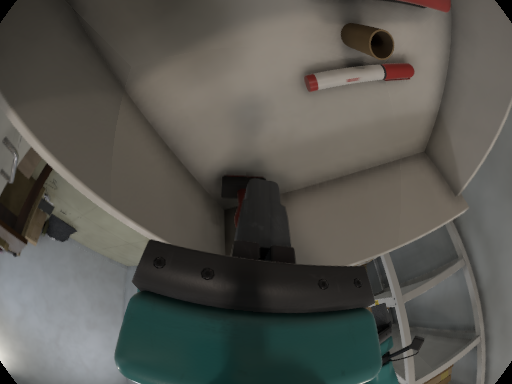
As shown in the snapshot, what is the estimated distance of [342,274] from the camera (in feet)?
0.217

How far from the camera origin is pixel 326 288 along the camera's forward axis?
0.060 meters

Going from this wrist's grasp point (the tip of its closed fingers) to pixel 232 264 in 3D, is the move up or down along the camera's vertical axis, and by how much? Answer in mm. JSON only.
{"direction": "down", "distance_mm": 20}

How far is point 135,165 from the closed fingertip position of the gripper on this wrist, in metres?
0.113

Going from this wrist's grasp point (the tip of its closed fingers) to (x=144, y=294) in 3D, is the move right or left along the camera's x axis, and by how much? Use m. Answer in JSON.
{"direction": "left", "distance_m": 0.038}

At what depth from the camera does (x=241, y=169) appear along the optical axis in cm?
24.6

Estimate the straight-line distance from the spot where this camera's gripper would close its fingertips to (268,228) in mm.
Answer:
45

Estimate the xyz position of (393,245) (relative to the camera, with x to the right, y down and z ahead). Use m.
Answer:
(0.185, 0.072, 0.193)

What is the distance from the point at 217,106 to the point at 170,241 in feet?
0.463

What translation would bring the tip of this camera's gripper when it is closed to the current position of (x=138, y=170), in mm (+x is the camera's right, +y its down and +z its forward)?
(-107, -25, 10)

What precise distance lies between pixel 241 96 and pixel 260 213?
12.7cm

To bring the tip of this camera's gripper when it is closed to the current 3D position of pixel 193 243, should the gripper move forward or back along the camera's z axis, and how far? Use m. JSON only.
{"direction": "forward", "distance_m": 0.066}

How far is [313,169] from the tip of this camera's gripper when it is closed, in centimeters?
15.8

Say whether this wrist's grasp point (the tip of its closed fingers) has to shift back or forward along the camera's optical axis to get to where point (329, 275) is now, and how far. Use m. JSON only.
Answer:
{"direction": "back", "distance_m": 0.066}

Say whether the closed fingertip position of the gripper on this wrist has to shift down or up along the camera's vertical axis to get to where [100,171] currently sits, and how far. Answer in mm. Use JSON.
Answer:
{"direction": "up", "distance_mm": 21}

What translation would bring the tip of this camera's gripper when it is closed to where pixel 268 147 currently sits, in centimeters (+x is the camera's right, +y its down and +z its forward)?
(1.3, -6.0, 9.0)

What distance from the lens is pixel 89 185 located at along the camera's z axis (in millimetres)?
88

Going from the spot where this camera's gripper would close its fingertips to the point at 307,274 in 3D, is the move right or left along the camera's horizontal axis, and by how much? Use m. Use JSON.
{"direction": "right", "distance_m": 0.018}

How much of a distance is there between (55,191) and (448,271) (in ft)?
9.538

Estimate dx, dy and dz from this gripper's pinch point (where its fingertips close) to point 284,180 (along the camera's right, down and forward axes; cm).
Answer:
(4.1, -2.3, 14.2)
